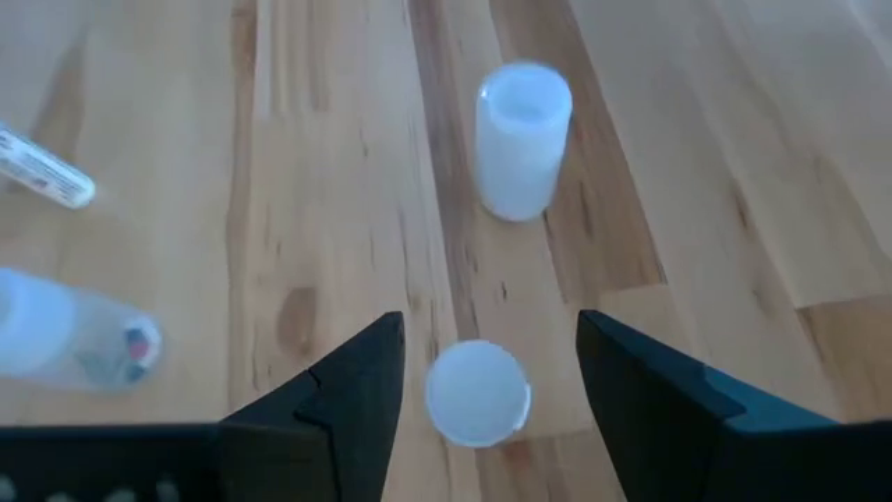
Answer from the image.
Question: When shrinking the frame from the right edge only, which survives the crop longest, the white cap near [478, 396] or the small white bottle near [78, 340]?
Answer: the small white bottle

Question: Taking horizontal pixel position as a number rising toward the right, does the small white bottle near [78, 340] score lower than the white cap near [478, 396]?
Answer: yes

